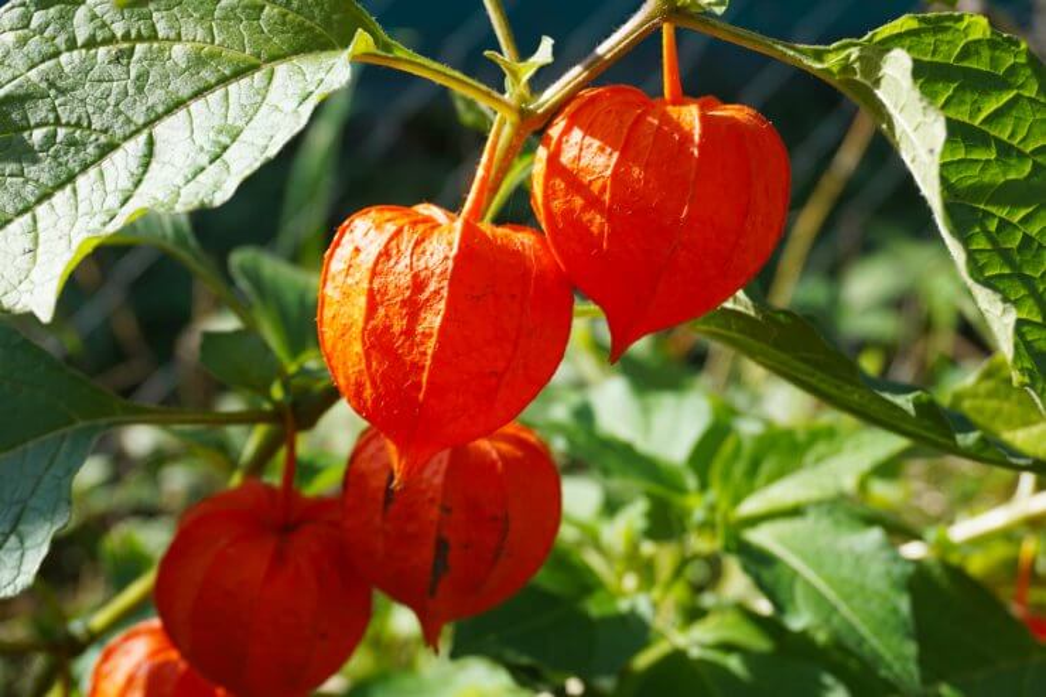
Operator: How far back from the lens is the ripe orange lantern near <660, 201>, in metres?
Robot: 0.378 m
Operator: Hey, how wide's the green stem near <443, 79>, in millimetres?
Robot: 3 mm
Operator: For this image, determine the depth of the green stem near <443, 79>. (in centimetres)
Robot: 40.9 cm
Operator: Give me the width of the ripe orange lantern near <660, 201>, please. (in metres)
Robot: 0.046 m
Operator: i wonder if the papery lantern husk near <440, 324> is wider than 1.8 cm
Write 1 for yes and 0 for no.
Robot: 1
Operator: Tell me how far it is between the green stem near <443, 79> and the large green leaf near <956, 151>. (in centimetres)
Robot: 10.0 cm
